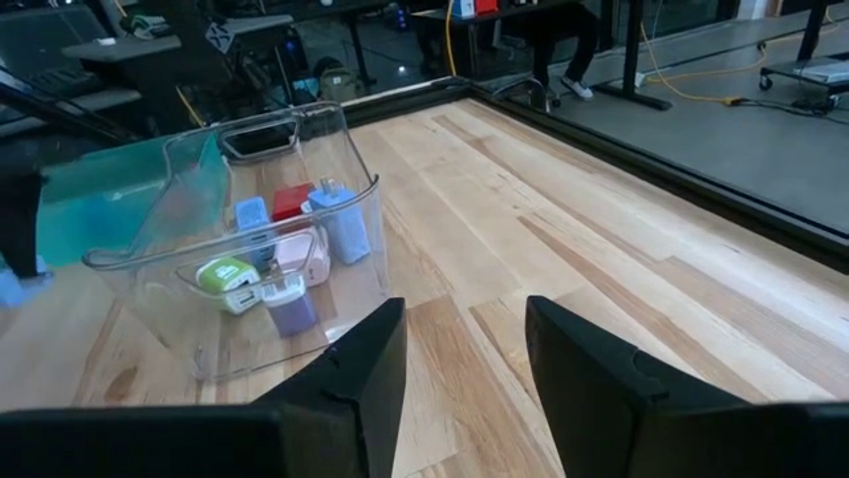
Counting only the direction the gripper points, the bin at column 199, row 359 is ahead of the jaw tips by 13.9 centimeters.
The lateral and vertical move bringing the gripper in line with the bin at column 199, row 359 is 16.3 centimeters left and 11.6 centimeters down.
